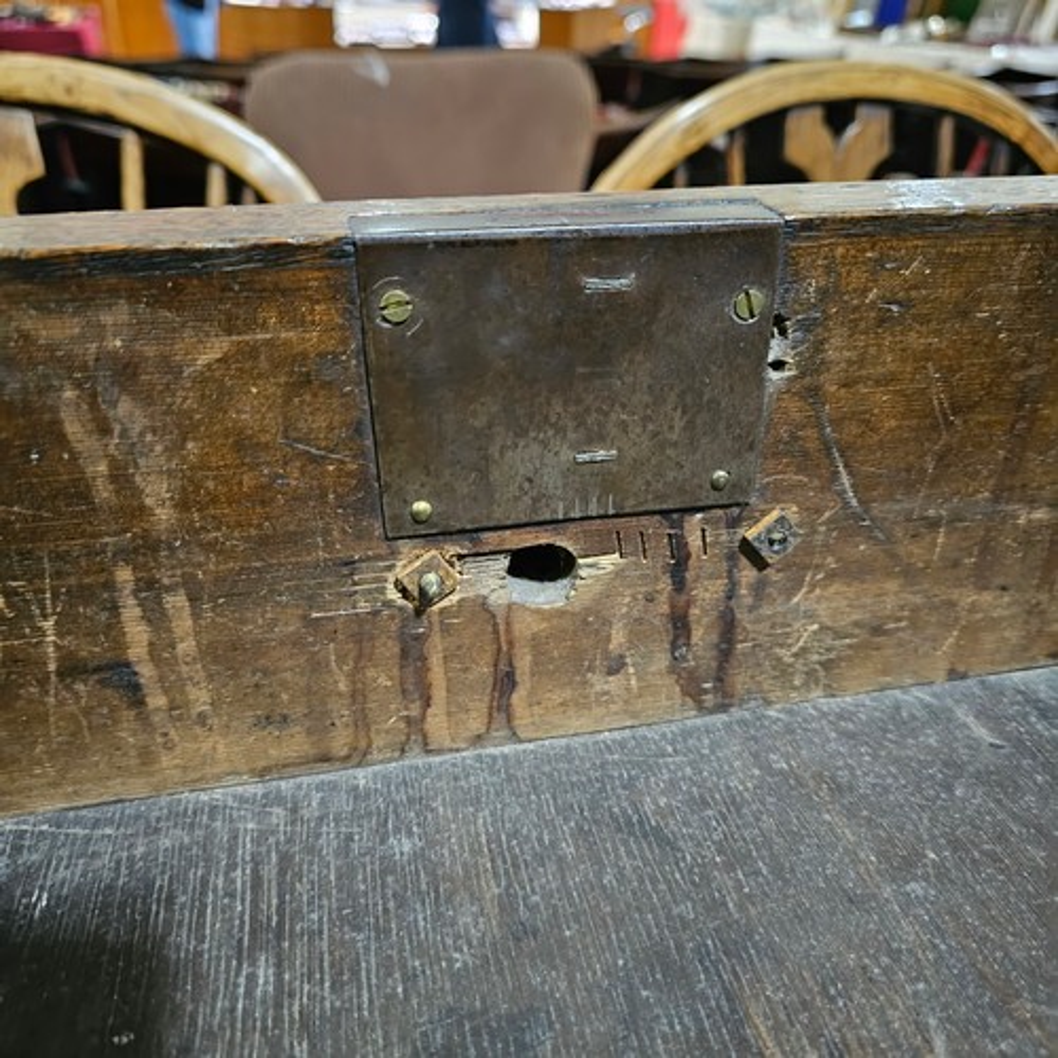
Judging from the image, the brown upholstery is about forty-two centimetres long.
